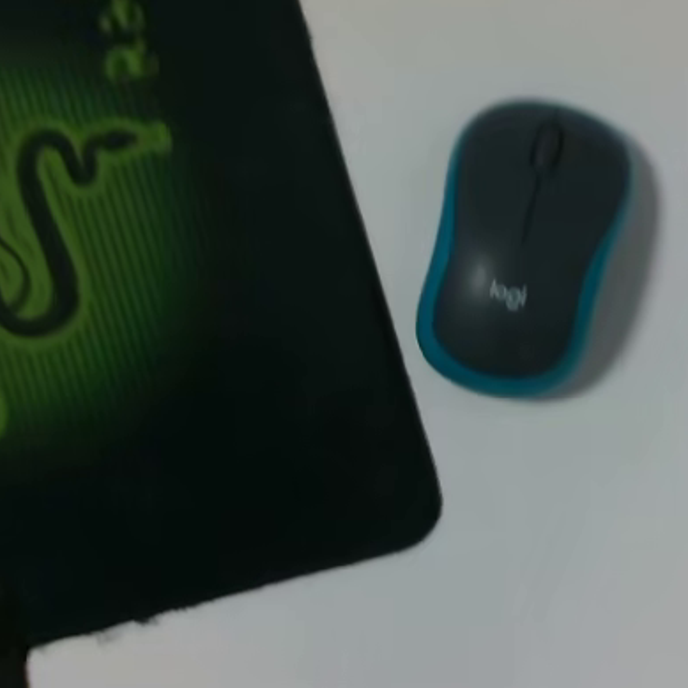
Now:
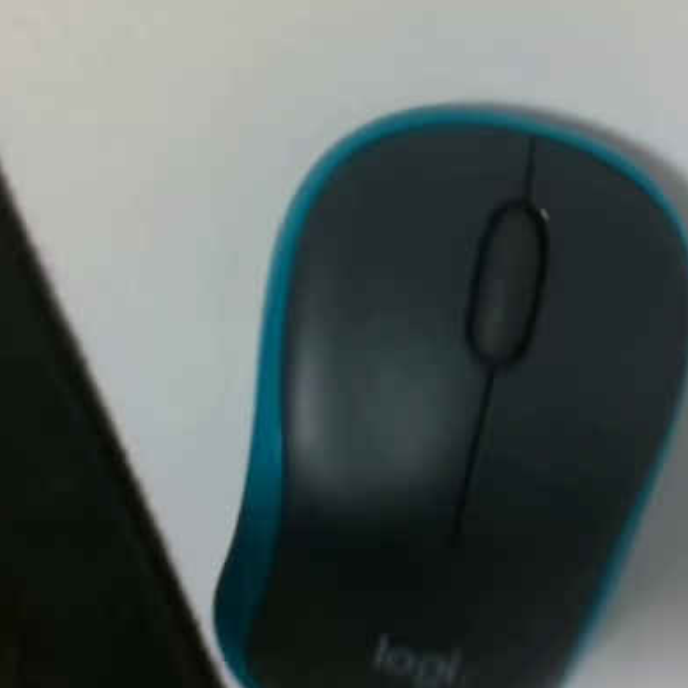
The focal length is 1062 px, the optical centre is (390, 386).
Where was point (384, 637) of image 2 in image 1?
[494, 280]
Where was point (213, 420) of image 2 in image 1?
[416, 247]
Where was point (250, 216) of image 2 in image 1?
[439, 152]
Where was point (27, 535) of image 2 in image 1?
[327, 303]
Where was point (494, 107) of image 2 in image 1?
[544, 104]
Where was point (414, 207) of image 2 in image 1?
[509, 122]
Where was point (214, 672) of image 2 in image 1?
[408, 384]
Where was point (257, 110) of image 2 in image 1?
[445, 107]
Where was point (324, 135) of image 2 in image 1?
[472, 117]
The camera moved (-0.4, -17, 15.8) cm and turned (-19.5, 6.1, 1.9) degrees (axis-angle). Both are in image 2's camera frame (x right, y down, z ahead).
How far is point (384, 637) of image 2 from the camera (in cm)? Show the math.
In image 1: (494, 280)
Lens distortion: small
Corrected for the turn = (494, 280) rotated by (19.5, -6.1, -1.9) degrees = (374, -114)
Shift in y = -114 − 637 = -751 px
Pixels from centre = -114 − 386 = -500 px
Depth = (focal length × move down − pixels from centre × move ahead) / shift = (1062 × (-17) − (-500) × 15.8) / (-751) = (-18054 − (-7900)) / (-751) = -10154 / (-751) = 13.5 cm
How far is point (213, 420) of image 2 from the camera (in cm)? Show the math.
In image 1: (416, 247)
Lens distortion: small
Corrected for the turn = (416, 247) rotated by (19.5, -6.1, -1.9) degrees = (286, -155)
Shift in y = -155 − 420 = -575 px
Pixels from centre = -155 − 386 = -541 px
Depth = (focal length × move down − pixels from centre × move ahead) / shift = (1062 × (-17) − (-541) × 15.8) / (-575) = (-18054 − (-8547.8)) / (-575) = -9506.2 / (-575) = 16.5 cm
